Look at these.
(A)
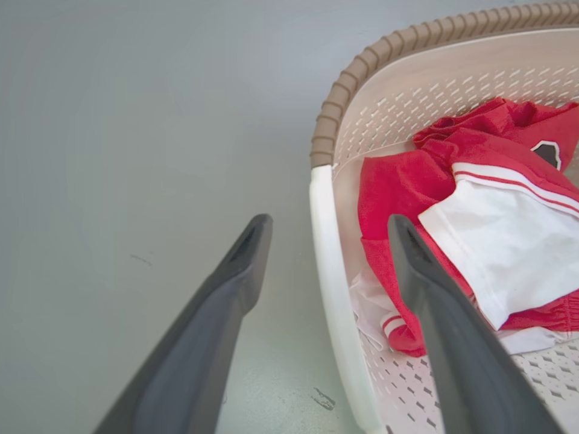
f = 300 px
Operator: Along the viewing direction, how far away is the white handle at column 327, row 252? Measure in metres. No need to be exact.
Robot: Approximately 0.11 m.
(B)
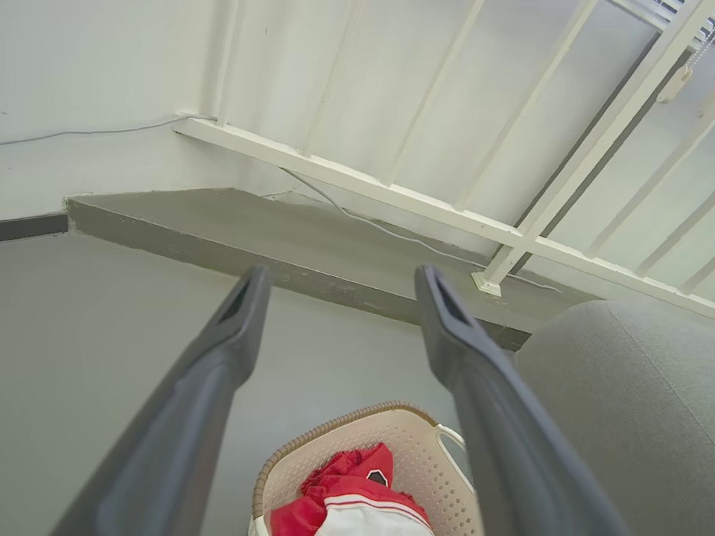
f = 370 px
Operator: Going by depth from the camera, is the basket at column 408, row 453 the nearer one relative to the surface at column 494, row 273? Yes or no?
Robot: Yes.
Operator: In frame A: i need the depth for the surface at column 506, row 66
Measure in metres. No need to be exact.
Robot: Approximately 0.17 m.
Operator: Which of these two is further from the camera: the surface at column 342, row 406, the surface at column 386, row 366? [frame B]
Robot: The surface at column 386, row 366.
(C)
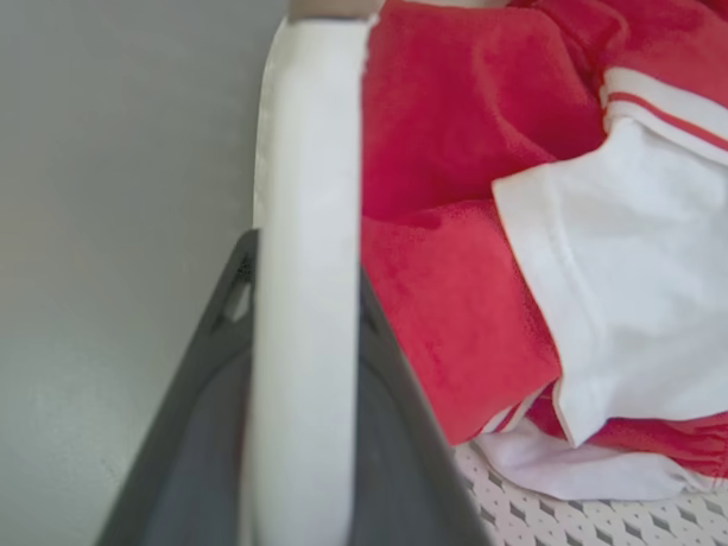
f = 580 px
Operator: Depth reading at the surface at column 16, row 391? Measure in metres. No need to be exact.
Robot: Approximately 0.21 m.
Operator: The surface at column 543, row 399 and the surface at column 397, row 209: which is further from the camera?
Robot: The surface at column 543, row 399.
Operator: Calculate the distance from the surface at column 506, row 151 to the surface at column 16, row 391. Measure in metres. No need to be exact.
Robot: Approximately 0.19 m.
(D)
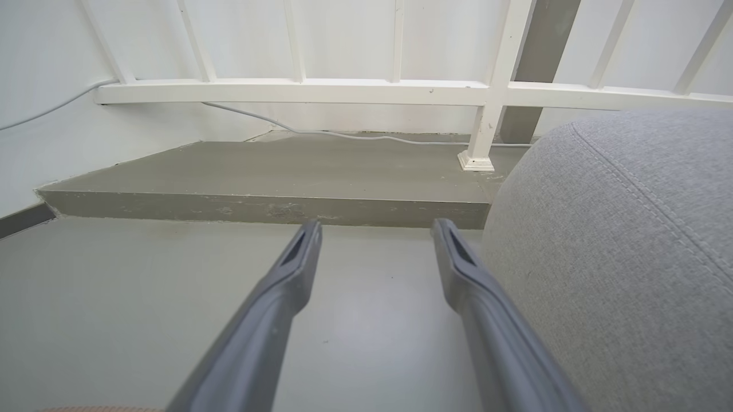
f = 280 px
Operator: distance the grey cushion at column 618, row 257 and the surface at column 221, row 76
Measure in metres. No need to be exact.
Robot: Approximately 0.88 m.
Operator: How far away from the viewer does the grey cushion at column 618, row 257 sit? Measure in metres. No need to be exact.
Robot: Approximately 0.18 m.
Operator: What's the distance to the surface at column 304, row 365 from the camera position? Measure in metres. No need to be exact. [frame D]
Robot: Approximately 0.40 m.
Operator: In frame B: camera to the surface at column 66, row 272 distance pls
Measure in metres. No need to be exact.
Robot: Approximately 0.64 m.
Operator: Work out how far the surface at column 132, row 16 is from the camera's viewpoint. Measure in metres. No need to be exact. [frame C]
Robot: Approximately 0.18 m.
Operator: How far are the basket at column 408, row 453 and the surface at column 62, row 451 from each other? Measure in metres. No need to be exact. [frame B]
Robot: Approximately 0.48 m.
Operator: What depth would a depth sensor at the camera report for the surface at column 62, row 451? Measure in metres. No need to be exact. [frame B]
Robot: Approximately 0.44 m.
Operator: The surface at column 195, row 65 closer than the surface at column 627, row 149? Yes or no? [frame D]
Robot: No.
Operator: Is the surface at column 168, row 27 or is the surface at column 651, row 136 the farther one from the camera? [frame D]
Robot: The surface at column 168, row 27.
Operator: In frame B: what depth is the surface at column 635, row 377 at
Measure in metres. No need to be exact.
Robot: Approximately 0.56 m.
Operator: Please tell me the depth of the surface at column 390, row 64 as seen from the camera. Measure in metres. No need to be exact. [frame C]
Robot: Approximately 0.17 m.
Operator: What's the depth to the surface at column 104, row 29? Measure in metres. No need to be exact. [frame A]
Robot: Approximately 0.27 m.
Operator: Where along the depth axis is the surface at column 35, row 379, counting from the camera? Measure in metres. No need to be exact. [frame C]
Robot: Approximately 0.21 m.
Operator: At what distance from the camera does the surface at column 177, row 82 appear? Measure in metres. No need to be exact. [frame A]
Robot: Approximately 0.27 m.
